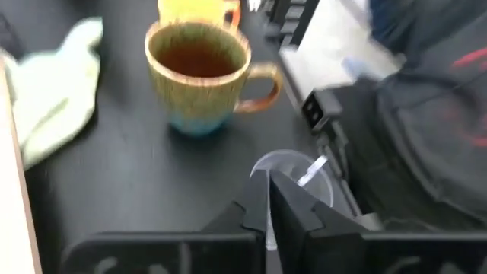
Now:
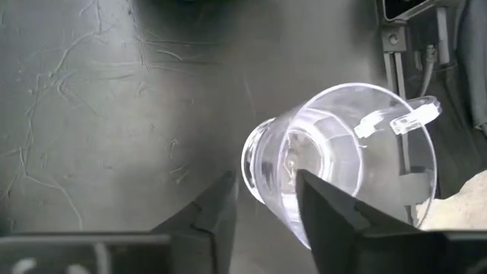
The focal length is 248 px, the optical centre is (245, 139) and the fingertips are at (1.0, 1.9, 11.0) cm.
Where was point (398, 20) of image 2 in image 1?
[316, 129]
